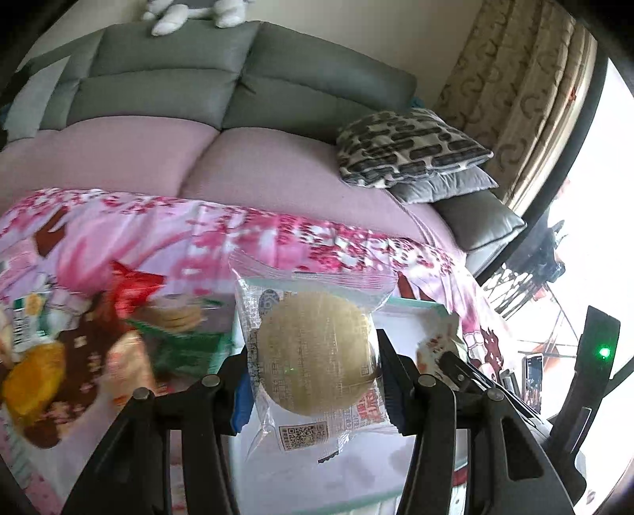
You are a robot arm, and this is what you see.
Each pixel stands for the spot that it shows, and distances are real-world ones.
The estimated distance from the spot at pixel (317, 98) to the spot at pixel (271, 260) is 803 mm.
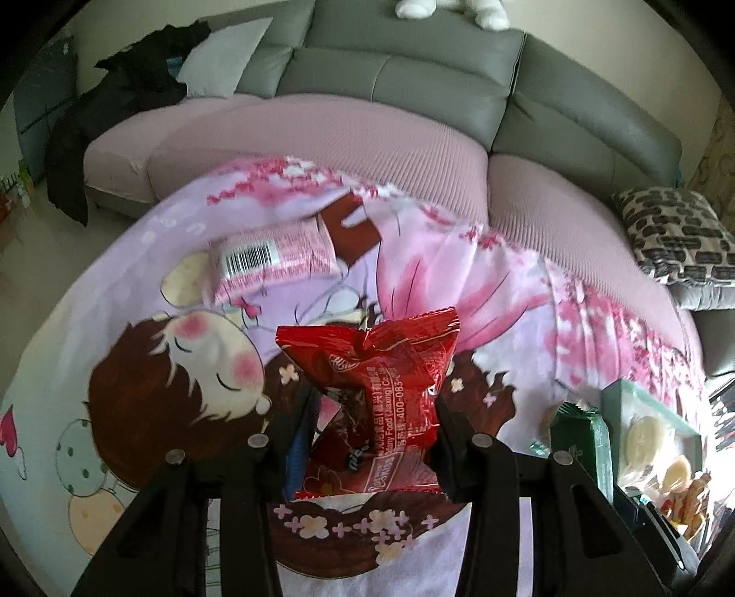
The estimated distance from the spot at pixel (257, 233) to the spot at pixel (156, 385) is 131 mm.
